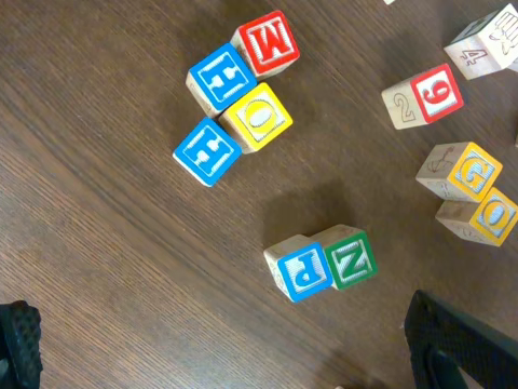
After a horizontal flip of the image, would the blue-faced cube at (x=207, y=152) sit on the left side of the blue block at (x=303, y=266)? no
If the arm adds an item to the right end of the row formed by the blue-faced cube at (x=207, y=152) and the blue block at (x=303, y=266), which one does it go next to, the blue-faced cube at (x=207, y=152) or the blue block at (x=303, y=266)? the blue block
